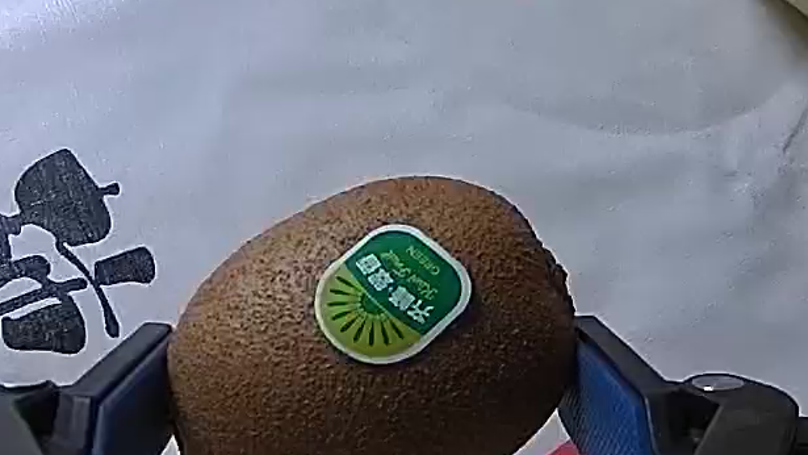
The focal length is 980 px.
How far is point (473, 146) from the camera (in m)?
0.23
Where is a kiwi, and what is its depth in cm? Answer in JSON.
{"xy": [372, 345], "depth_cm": 12.3}
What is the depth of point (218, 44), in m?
0.25
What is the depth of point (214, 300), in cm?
13.4
